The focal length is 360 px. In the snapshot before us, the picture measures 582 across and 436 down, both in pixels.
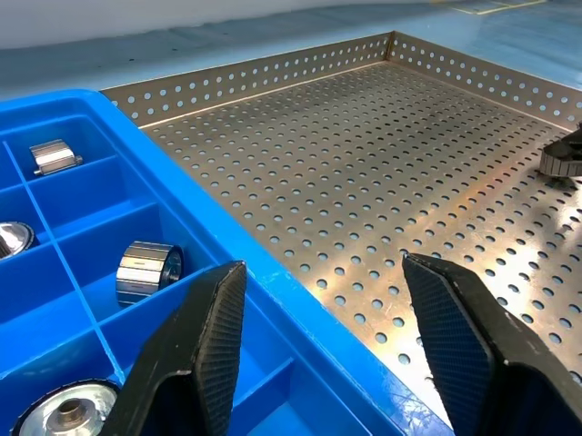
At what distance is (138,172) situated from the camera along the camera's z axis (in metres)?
0.202

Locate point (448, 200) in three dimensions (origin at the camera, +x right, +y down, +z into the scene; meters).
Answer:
(0.130, -0.018, 0.296)

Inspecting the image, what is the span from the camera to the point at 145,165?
0.190m

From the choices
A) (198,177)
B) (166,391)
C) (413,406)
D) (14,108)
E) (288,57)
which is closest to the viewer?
(166,391)

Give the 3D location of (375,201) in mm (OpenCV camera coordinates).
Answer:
(67, -17, 285)

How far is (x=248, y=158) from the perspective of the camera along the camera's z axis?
32.1 centimetres

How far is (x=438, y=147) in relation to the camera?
359 millimetres

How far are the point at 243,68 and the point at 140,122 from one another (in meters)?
0.133

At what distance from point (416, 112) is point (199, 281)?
39.5 centimetres

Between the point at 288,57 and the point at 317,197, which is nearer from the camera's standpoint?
the point at 317,197

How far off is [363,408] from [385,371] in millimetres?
14

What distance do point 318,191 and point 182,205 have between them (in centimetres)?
14.2

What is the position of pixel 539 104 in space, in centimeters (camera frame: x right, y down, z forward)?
(28.9, -13.8, 41.2)

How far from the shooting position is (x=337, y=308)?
0.210 metres

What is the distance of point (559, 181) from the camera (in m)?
0.324

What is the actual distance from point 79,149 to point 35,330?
0.134m

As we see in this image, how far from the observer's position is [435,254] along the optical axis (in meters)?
0.250

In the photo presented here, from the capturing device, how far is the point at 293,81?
44.5 cm

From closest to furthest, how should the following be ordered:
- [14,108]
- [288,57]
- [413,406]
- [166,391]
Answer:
[166,391], [413,406], [14,108], [288,57]

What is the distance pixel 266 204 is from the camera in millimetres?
274

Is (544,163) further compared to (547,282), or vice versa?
(544,163)

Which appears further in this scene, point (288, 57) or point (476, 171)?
point (288, 57)

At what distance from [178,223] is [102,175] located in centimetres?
8.3
